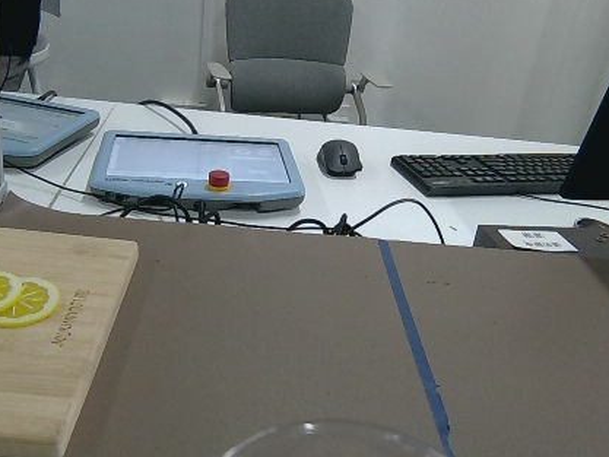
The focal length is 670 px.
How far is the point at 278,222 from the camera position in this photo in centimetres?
90.3

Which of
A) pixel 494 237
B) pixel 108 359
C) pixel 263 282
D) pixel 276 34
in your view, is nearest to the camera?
pixel 108 359

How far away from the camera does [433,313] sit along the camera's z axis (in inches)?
22.65

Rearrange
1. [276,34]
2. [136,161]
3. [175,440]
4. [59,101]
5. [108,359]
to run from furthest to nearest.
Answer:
[276,34]
[59,101]
[136,161]
[108,359]
[175,440]

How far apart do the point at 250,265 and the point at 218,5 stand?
196.8 centimetres

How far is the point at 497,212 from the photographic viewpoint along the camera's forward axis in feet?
3.398

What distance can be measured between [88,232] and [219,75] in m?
1.548

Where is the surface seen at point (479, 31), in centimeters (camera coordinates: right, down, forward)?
(64.4, -72.7, 251.3)

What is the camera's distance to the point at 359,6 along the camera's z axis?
95.73 inches

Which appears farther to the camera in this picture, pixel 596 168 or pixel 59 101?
pixel 59 101

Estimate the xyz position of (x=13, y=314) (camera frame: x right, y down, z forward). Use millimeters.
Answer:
(-202, 60, 462)

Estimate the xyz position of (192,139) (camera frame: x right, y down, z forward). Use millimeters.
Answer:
(-181, -143, 1076)

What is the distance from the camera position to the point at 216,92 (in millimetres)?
2180

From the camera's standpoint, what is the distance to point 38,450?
375 mm

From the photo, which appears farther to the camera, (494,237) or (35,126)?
(35,126)

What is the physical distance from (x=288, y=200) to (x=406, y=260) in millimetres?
316

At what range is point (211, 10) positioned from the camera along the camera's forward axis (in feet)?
7.803

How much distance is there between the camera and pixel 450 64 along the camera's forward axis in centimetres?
255.8

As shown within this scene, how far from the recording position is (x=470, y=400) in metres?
0.481

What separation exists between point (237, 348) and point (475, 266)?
0.897 feet

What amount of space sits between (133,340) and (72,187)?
499 mm

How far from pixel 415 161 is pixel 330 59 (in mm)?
1262

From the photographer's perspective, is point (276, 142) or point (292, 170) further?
point (276, 142)
